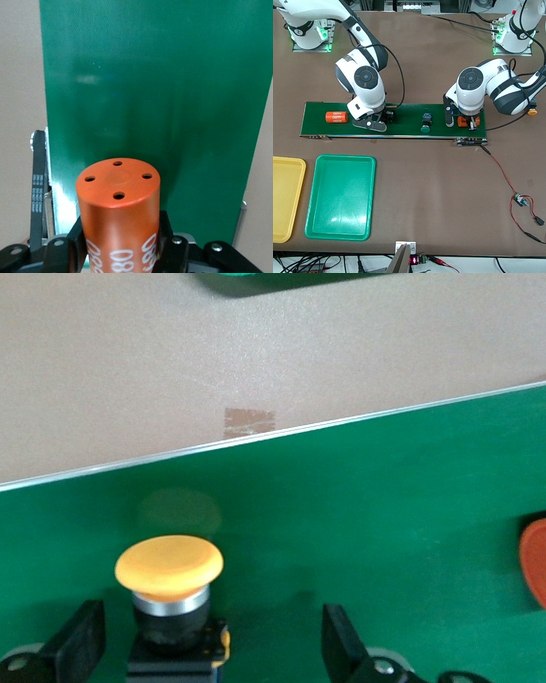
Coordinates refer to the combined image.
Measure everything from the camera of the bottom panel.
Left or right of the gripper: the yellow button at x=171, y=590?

left

